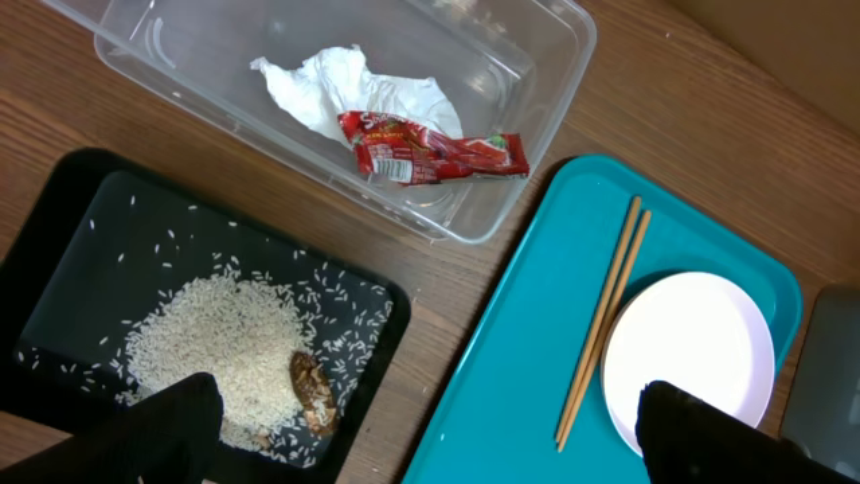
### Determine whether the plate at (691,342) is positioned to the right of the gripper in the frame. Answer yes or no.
Yes.

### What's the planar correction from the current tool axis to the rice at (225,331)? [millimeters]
The gripper should go 165 mm left and 143 mm down.

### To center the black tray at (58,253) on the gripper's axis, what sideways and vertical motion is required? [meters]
You'd move 0.280 m left and 0.077 m down.

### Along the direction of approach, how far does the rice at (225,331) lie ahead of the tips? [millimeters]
209 mm along the approach axis.

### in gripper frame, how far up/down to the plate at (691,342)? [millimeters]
Shift 202 mm down.

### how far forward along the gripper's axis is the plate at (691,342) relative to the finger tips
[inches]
Looks like 10.6 in.

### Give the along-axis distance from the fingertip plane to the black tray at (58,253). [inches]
The black tray at (58,253): 8.5 in.

